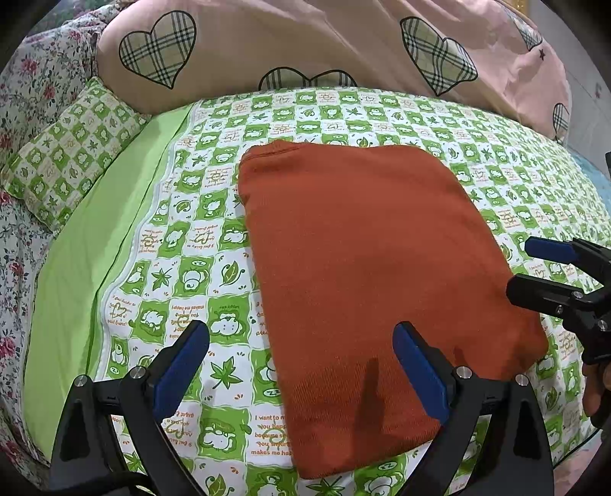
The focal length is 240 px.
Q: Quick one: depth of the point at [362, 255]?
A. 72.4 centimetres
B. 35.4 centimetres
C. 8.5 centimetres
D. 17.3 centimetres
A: D
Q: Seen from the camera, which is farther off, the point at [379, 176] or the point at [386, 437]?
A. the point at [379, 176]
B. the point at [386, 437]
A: A
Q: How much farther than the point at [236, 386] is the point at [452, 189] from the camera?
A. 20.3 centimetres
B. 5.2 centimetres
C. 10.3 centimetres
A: B
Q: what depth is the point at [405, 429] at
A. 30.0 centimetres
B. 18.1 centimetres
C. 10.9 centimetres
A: C
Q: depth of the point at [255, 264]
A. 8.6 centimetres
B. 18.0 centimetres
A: B
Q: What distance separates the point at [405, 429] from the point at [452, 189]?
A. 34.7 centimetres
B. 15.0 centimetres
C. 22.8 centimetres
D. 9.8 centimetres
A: C
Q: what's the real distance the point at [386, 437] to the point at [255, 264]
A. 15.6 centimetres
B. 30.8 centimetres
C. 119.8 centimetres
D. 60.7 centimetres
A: A
